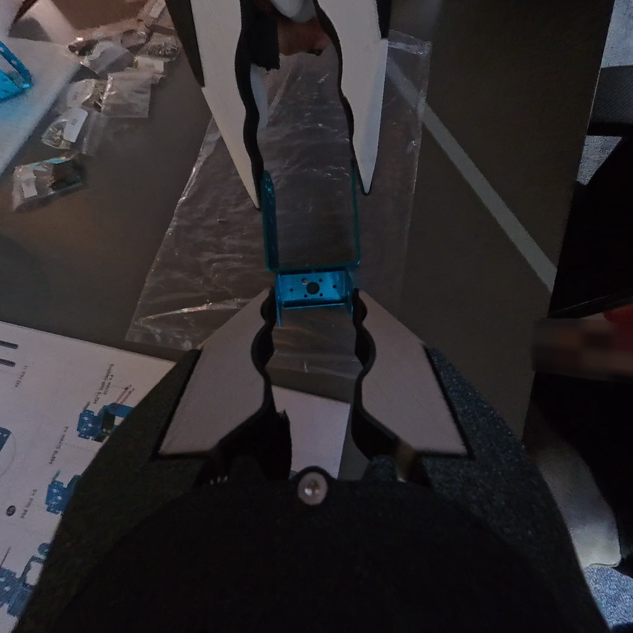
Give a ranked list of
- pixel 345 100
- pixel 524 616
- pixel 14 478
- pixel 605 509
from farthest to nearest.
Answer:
pixel 605 509 → pixel 14 478 → pixel 345 100 → pixel 524 616

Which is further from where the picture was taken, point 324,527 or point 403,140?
point 403,140

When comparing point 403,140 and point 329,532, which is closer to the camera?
point 329,532

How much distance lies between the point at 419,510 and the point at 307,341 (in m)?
0.125

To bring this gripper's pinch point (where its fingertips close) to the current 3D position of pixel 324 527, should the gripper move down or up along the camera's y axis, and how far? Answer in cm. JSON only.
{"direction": "down", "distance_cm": 5.1}

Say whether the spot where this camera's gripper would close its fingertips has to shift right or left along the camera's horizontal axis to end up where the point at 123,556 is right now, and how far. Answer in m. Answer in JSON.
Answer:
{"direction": "left", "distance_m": 0.031}

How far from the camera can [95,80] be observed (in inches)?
9.92

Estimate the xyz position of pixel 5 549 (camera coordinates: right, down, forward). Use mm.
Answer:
(-173, 130, 148)

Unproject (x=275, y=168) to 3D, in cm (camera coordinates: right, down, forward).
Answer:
(-3.3, -11.7, 21.0)

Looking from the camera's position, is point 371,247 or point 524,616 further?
point 371,247

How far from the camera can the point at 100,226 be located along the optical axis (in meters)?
0.209

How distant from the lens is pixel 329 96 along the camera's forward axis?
8.92 inches

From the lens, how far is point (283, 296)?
0.168m

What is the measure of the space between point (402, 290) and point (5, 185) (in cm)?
34.2

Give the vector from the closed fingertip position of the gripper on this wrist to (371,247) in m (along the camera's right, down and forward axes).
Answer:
(0.038, -0.034, 0.032)

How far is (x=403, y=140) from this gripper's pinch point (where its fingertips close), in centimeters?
15.0

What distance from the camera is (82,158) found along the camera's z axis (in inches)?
9.06

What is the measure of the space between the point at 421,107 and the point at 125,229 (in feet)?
0.834

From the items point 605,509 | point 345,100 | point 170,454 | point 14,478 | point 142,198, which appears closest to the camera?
point 170,454

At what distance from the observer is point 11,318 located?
0.627 feet

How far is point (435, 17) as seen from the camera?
24.2 centimetres

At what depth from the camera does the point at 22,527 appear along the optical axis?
151mm

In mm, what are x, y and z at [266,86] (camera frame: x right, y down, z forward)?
(-44, -204, 236)

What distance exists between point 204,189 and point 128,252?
0.249ft

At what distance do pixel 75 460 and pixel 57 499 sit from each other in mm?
21

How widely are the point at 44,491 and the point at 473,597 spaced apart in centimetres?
22.5

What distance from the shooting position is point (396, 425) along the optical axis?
0.221 ft
